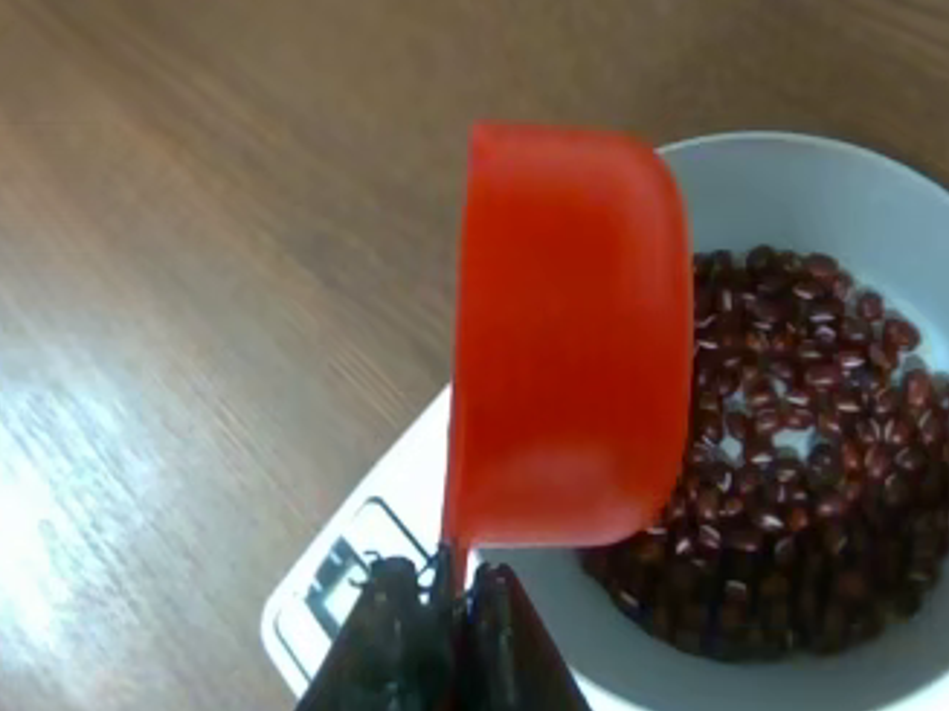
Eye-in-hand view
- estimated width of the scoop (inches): 1
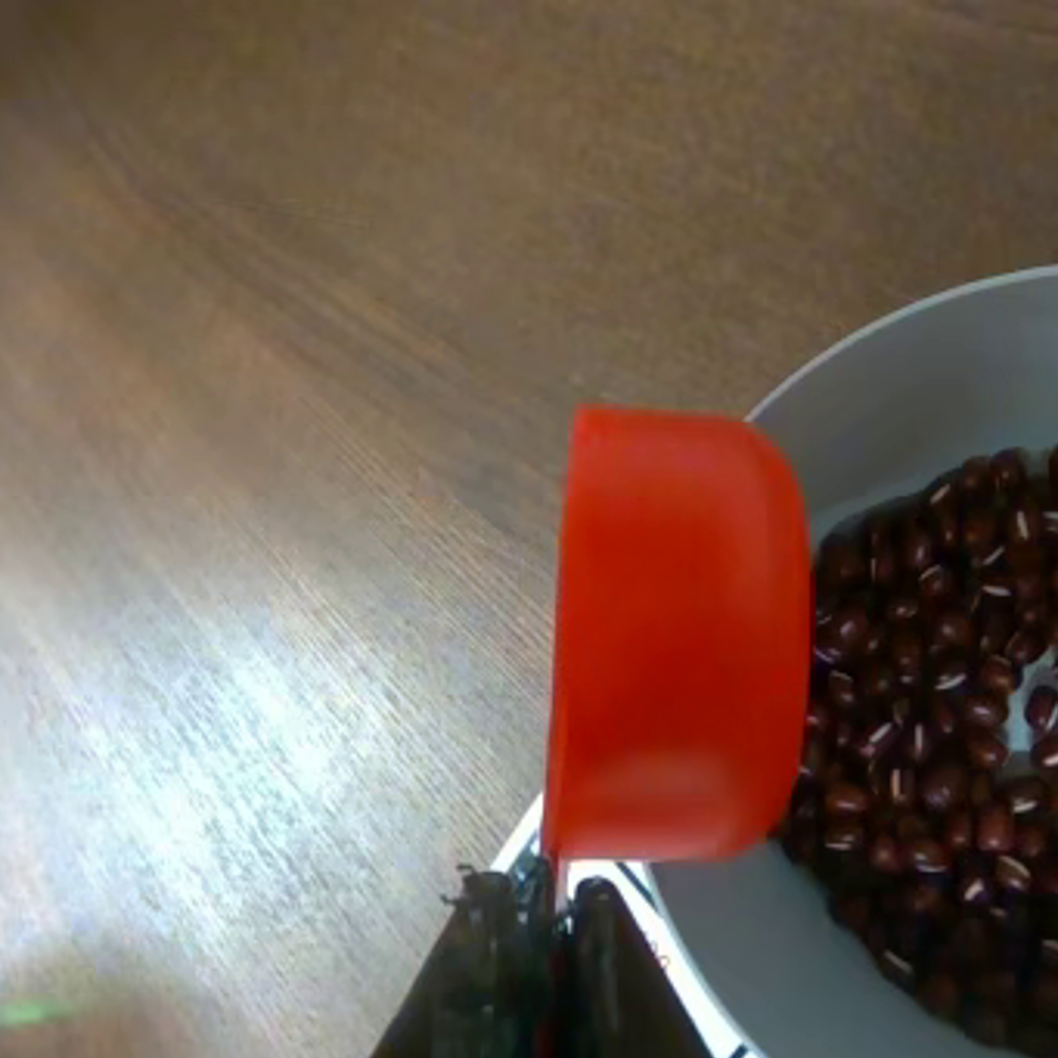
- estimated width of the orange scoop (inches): 1
